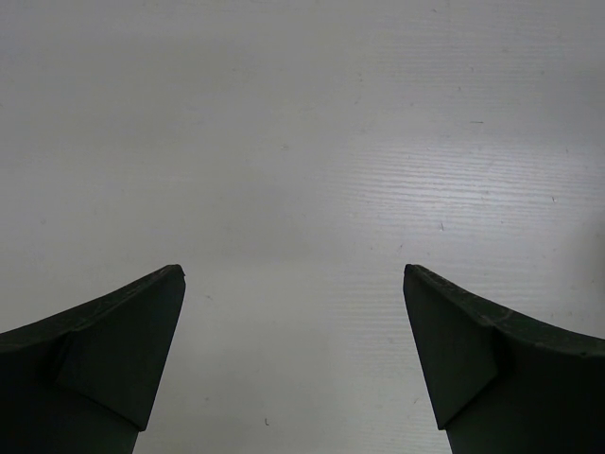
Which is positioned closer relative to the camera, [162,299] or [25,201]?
[162,299]

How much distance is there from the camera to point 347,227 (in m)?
0.278

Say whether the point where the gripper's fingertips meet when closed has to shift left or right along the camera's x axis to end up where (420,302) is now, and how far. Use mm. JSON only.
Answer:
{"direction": "right", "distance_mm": 46}

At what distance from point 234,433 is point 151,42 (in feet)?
1.021

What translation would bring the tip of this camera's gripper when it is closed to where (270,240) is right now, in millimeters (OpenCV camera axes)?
(-20, -10, 129)

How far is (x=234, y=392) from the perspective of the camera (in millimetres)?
265

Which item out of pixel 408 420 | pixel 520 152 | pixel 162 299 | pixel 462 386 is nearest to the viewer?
pixel 462 386

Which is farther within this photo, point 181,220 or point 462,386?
point 181,220

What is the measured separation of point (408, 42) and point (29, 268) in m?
0.345

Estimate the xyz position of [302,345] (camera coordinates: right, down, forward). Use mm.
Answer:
(-2, 82, 268)

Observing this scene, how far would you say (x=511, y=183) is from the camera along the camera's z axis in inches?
11.04

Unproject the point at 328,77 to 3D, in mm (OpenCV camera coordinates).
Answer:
(19, -124, 294)

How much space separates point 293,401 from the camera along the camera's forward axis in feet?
0.865

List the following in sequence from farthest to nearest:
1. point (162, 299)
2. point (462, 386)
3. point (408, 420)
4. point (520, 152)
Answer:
point (520, 152) > point (408, 420) > point (162, 299) > point (462, 386)

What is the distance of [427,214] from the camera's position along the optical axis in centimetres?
27.9

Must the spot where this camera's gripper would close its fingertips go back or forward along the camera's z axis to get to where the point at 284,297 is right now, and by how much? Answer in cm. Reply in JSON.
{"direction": "forward", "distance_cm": 12.3}

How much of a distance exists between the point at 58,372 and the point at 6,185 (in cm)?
28.8

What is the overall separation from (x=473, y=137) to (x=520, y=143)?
3.7cm

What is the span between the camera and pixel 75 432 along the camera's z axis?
8.2 cm

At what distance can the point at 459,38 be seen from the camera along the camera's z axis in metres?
0.296

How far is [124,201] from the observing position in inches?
11.19

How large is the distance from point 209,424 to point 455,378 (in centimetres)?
21.9

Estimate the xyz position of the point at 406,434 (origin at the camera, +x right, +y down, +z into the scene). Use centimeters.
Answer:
(7.2, 14.3, 25.9)

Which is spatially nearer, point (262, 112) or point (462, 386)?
point (462, 386)

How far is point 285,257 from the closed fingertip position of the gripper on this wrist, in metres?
0.127

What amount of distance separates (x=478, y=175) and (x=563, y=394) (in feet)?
0.823

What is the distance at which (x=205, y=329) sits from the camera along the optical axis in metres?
0.271
